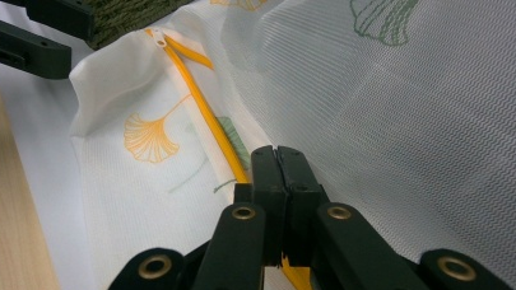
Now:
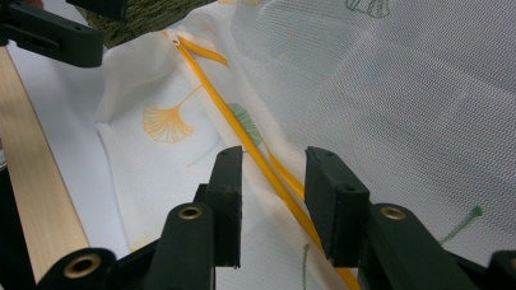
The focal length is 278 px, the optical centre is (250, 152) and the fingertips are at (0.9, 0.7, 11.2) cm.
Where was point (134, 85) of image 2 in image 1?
[114, 94]
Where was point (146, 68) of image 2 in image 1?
[129, 73]
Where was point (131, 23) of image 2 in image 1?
[113, 19]
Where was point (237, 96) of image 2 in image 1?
[227, 108]
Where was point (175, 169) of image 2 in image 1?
[156, 195]
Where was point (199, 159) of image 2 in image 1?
[182, 184]
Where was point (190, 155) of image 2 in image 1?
[173, 179]
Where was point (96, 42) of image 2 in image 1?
[63, 57]
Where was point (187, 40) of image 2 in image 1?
[175, 40]
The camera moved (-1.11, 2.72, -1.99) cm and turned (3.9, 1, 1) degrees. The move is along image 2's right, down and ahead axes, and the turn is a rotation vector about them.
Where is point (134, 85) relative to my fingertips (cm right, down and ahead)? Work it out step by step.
Same point in image 1: (114, 94)
Lens distortion: small
With the camera's turn undone = (114, 94) rotated by (-3.9, -1, -1) degrees = (109, 115)
Parallax in y = 115 − 85 = 30 px
Pixels from centre = 115 − 152 = -37 px
Depth = (focal length × move down − pixels from centre × move ahead) ÷ parallax = (278 × 2.72 − (-37) × (-1.99)) ÷ 30 = (756.16 − 73.63) ÷ 30 = 682.53 ÷ 30 = 22.8 cm
Right of the camera = (x − centre x) × depth ÷ focal length = (134 − 250) × 22.8 ÷ 278 = -9.5 cm
Down from the camera = (y − centre y) × depth ÷ focal length = (85 − 152) × 22.8 ÷ 278 = -5.5 cm
From the fingertips = (right, down, depth) − fingertips = (-9.5, -5.5, 22.8) − (0.9, 0.7, 11.2) = (-10.4, -6.2, 11.6) cm
If I closed now, would that point be between the fingertips? no
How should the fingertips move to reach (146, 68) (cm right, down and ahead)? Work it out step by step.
Same point in image 1: (129, 73)
Lens distortion: small
With the camera's turn undone = (129, 73) rotated by (-3.9, -1, -1) degrees = (124, 95)
Parallax in y = 95 − 68 = 27 px
Pixels from centre = 95 − 152 = -57 px
Depth = (focal length × move down − pixels from centre × move ahead) ÷ parallax = (278 × 2.72 − (-57) × (-1.99)) ÷ 27 = (756.16 − 113.43) ÷ 27 = 642.73 ÷ 27 = 23.8 cm
Right of the camera = (x − centre x) × depth ÷ focal length = (146 − 250) × 23.8 ÷ 278 = -8.9 cm
Down from the camera = (y − centre y) × depth ÷ focal length = (68 − 152) × 23.8 ÷ 278 = -7.2 cm
From the fingertips = (right, down, depth) − fingertips = (-8.9, -7.2, 23.8) − (0.9, 0.7, 11.2) = (-9.8, -7.9, 12.6) cm
If I closed now, would that point be between the fingertips? no
